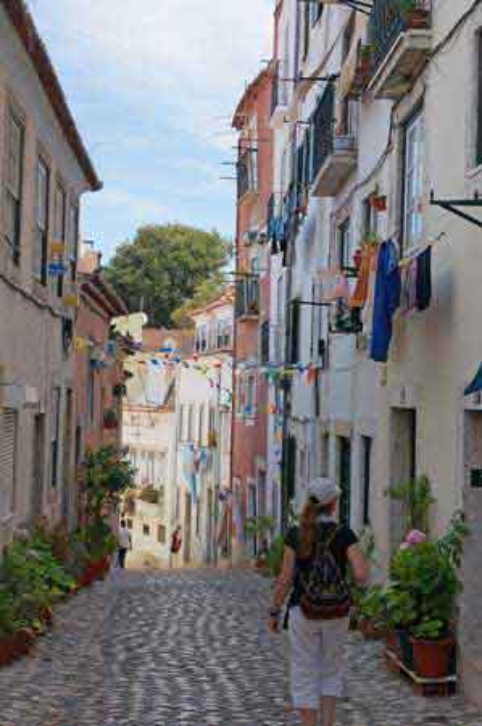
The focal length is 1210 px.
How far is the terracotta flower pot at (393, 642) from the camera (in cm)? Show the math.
Opposite edges: (394, 630), (396, 655)
True size: about 20.4 cm
Apparent size = sqrt((396 - 394)^2 + (655 - 630)^2) = 25 px
Distance from the camera = focal length * true size / apparent size = 1210 * 20.4 / 25 = 987.4 cm
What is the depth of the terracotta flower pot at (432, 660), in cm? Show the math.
Opposite edges: (412, 656), (453, 656)
True size: about 30.8 cm
Apparent size = 453 - 412 = 41 px
Distance from the camera = focal length * true size / apparent size = 1210 * 30.8 / 41 = 909.0 cm
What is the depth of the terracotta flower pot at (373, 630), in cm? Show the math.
Opposite edges: (358, 623), (384, 636)
True size: about 28.3 cm
Apparent size = sqrt((384 - 358)^2 + (636 - 623)^2) = 29 px
Distance from the camera = focal length * true size / apparent size = 1210 * 28.3 / 29 = 1180.8 cm
